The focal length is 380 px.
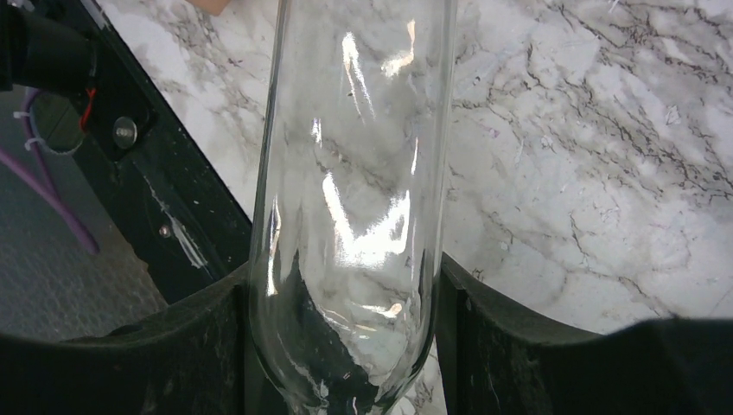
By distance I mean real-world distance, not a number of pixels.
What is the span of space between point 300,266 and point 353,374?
3.2 centimetres

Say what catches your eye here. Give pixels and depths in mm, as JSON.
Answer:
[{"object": "wine bottle", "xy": [354, 200], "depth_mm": 104}]

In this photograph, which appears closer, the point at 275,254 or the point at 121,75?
the point at 275,254

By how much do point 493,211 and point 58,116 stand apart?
0.438 m

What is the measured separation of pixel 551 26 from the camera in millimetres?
235

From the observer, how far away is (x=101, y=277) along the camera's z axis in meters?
0.382

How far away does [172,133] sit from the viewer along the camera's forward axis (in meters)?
0.342

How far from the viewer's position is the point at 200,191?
1.102 ft

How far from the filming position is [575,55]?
0.232 m

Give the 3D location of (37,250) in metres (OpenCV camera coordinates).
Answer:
(-0.370, 0.045, 0.415)

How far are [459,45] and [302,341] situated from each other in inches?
8.93

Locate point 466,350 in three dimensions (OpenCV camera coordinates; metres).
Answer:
(0.025, 0.036, 0.095)

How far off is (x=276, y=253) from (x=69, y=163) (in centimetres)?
40.5

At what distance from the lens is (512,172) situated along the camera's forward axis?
249 millimetres

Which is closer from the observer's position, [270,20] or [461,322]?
[461,322]

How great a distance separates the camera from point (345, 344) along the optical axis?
100 millimetres

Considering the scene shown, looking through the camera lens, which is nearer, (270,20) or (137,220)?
(270,20)

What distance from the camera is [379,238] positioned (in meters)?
0.104
